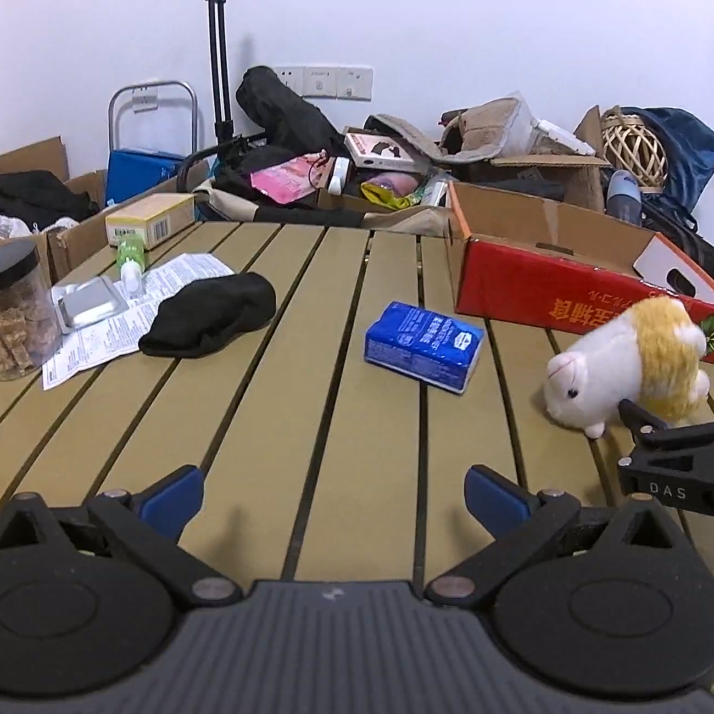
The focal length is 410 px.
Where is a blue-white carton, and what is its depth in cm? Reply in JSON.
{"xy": [434, 348], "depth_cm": 26.8}
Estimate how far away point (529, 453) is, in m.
0.232
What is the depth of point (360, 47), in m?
0.789
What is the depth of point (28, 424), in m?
0.231
